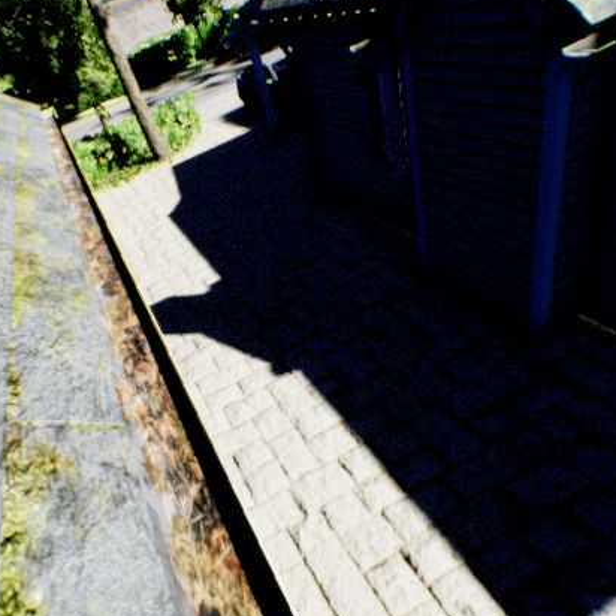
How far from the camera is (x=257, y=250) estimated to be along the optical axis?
9.41 metres

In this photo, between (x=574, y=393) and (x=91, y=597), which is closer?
(x=91, y=597)

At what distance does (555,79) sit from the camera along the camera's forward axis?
4410mm

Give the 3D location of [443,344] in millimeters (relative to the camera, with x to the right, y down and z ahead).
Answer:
(1634, 484, 6220)

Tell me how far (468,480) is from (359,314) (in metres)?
2.96

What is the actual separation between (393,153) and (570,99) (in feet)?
13.8

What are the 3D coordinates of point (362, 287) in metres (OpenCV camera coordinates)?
(0.79, -0.28, 7.59)

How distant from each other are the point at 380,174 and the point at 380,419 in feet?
15.3

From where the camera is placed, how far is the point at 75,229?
3.15m

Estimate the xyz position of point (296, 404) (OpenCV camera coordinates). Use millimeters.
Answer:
(-164, 1216, 5910)

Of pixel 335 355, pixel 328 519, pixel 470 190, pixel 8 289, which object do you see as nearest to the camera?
pixel 8 289

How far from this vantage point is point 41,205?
2.81 metres

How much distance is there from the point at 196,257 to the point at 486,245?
579 centimetres

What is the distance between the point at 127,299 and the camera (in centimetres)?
224

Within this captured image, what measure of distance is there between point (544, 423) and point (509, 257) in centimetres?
188

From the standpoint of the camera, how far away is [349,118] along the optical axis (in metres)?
8.63

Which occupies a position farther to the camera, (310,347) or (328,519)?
(310,347)

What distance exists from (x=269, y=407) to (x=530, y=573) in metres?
3.15

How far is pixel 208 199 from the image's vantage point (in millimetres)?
12273

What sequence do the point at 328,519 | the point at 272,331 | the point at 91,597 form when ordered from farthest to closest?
the point at 272,331 > the point at 328,519 > the point at 91,597

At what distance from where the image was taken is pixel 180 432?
4.78 feet

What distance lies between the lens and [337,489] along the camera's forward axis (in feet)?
15.9

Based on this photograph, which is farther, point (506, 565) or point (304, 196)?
point (304, 196)
